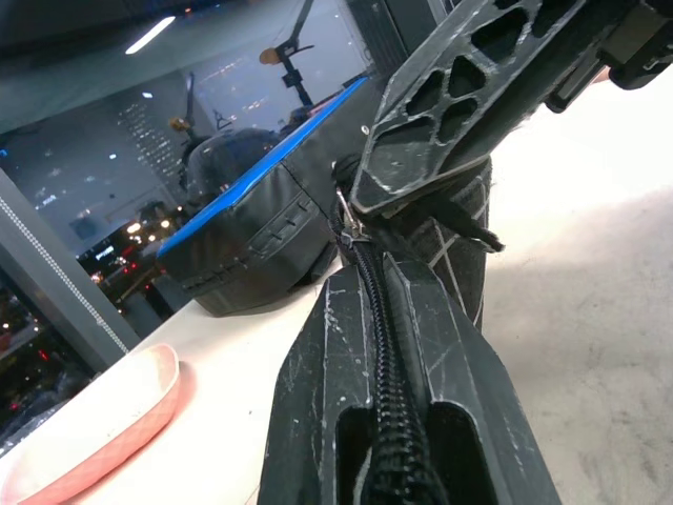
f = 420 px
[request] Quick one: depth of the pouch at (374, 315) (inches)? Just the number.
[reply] 2.8
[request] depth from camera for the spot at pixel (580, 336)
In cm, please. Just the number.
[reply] 19.4
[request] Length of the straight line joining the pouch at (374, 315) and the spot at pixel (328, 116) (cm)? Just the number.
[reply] 45.3
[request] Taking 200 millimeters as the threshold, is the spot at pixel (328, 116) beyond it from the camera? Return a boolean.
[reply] true
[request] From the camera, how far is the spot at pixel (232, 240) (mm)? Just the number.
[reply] 389
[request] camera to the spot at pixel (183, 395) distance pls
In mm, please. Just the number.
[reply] 364
